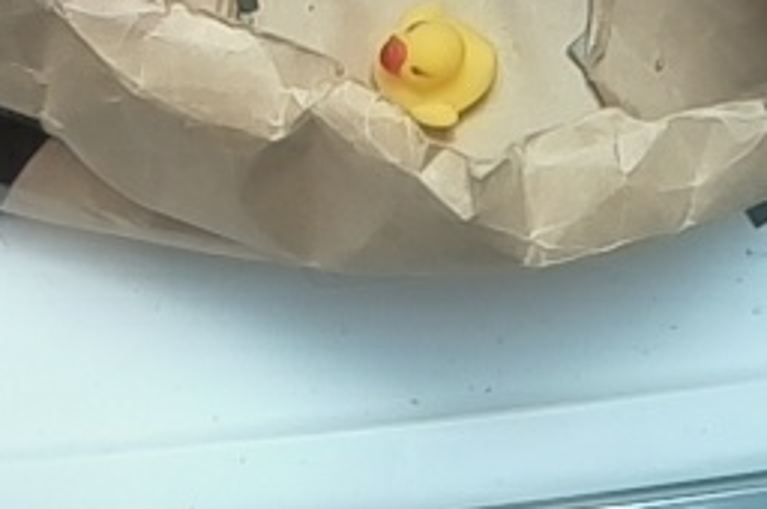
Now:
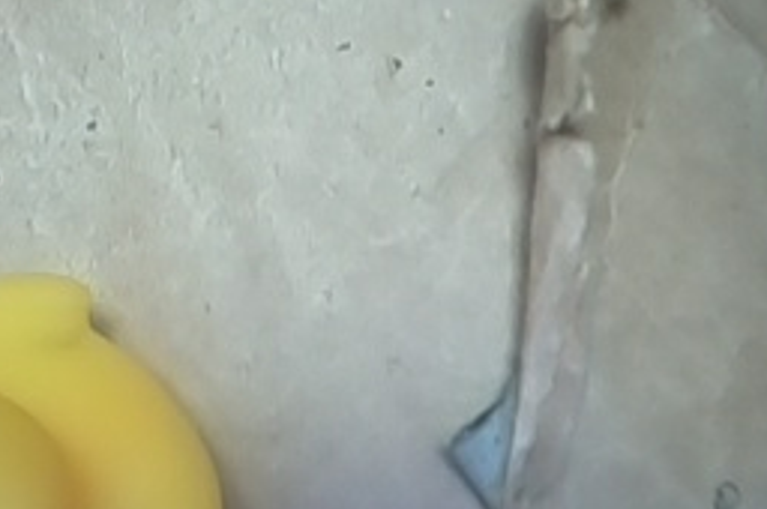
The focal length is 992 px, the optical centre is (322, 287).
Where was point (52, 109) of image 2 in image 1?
out of view
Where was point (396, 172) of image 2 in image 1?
out of view
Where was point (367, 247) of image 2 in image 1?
out of view
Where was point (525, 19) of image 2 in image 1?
out of view
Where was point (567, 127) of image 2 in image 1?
out of view
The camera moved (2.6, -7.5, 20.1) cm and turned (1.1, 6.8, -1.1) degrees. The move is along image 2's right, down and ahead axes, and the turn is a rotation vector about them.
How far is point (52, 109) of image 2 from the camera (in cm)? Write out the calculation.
Match in image 1: out of view, so can't triangulate
Depth ≈ 8.7 cm
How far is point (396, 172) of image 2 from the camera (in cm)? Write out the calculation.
Match in image 1: out of view, so can't triangulate
Depth ≈ 9.0 cm
